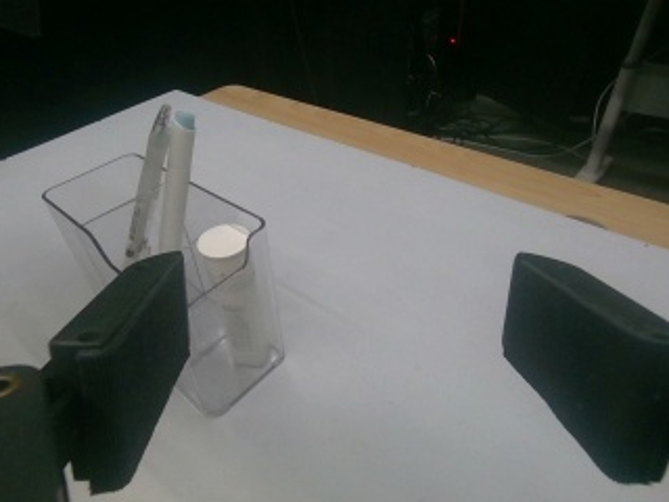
The point at (226,93) has a depth from the camera of 69 cm.
In camera coordinates, the point at (617,304) has a depth of 8 cm.
Looking through the camera, the point at (655,44) is about 140 cm away.
The camera sees the point at (571,160) at a depth of 178 cm.
